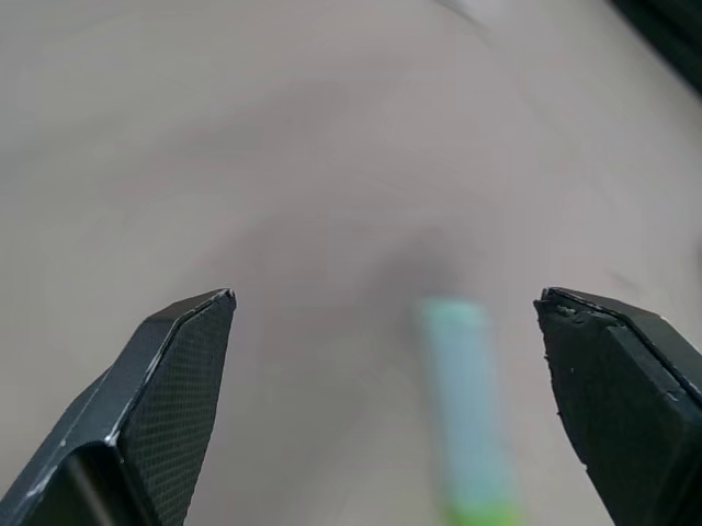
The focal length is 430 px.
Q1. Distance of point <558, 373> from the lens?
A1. around 91 mm

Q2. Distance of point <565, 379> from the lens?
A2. around 87 mm

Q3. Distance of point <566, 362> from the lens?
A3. around 87 mm

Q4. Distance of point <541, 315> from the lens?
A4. around 97 mm

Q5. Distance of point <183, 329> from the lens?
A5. around 72 mm

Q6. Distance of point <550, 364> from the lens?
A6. around 96 mm

